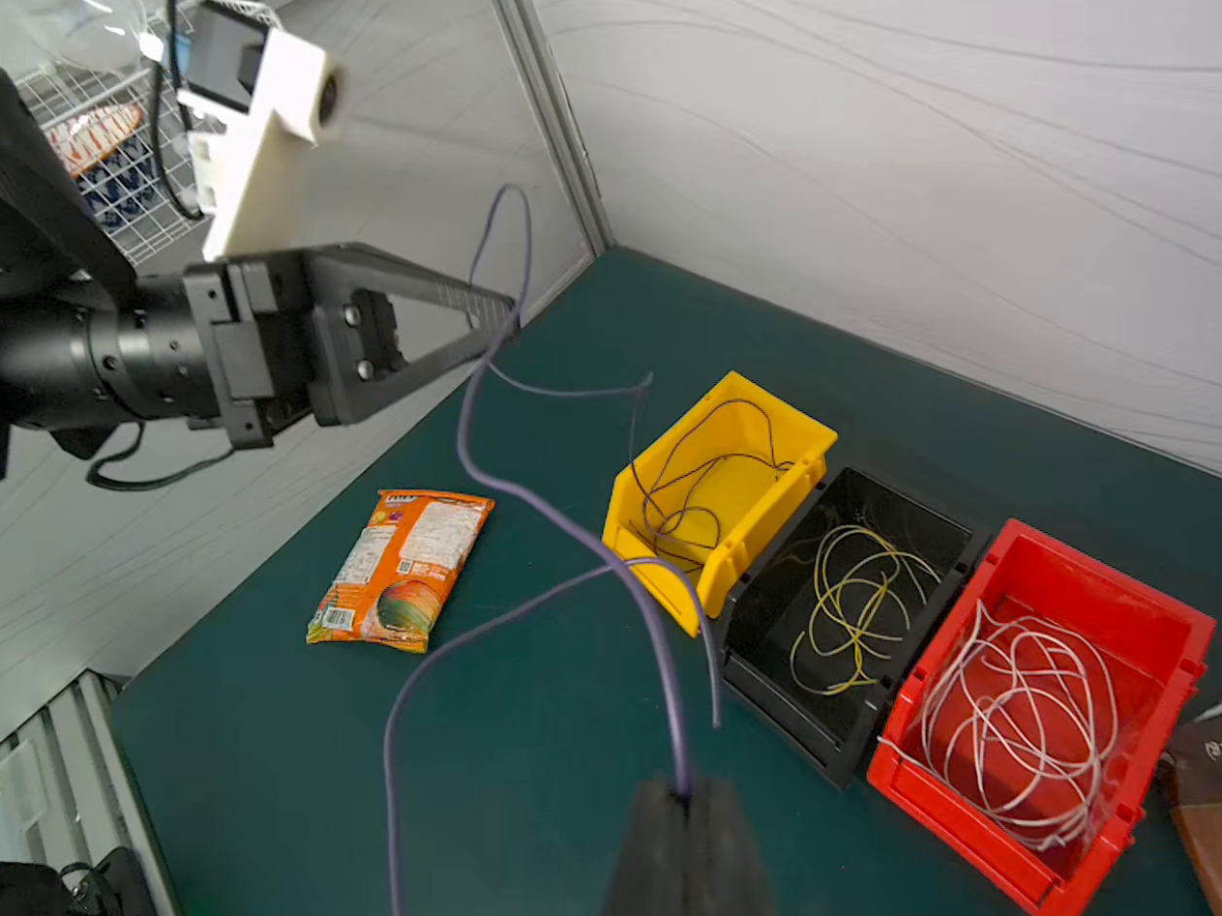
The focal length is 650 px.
> Picture-wise, does getting the black bin seen at x=763, y=628 to the yellow bin seen at x=719, y=483 require moving it down or up?
up
> Is the black bin seen at x=763, y=628 narrow enough to grasp if the fingers open to 82 mm? Yes or no?
no
> Which direction, right or left, gets the chips bag seen at x=396, y=579 over to the black bin seen at x=763, y=628?
right
> what move in the camera's directions, left/right, up/down and forward/back, gets the chips bag seen at x=396, y=579 to where the yellow bin seen at x=719, y=483 is? Measure in millimetres.
301 to the right; 84 up; 2 back
